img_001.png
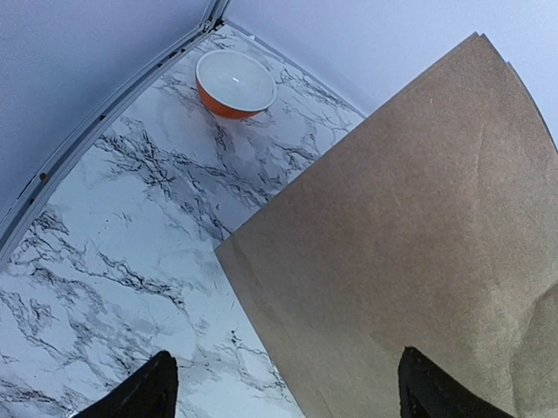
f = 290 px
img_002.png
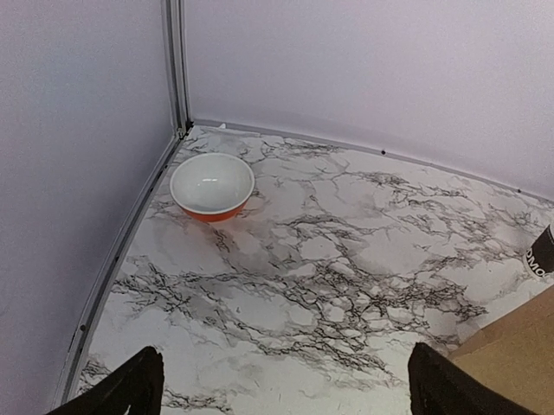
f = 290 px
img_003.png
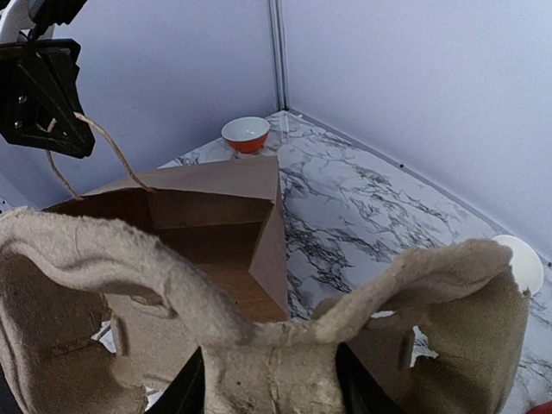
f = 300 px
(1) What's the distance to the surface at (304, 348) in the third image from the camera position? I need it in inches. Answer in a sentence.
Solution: From the lens, the surface at (304, 348) in the third image is about 2.5 inches away.
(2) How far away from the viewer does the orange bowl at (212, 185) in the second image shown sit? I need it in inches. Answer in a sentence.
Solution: The distance from the camera to the orange bowl at (212, 185) in the second image shown is 17.0 inches.
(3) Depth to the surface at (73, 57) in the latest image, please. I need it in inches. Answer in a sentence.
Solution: Judging by eye, the surface at (73, 57) in the latest image is 7.3 inches from the camera.
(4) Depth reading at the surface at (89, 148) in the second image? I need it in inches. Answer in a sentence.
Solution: Measured from the camera, the surface at (89, 148) in the second image is 12.7 inches away.
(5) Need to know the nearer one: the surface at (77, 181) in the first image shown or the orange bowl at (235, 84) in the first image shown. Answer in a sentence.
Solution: Of the surface at (77, 181) in the first image shown and the orange bowl at (235, 84) in the first image shown, nearest the camera position is the surface at (77, 181) in the first image shown.
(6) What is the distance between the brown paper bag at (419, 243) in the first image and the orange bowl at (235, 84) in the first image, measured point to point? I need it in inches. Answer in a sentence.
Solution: The orange bowl at (235, 84) in the first image lies at a distance from the brown paper bag at (419, 243) in the first image of about 14.4 inches.
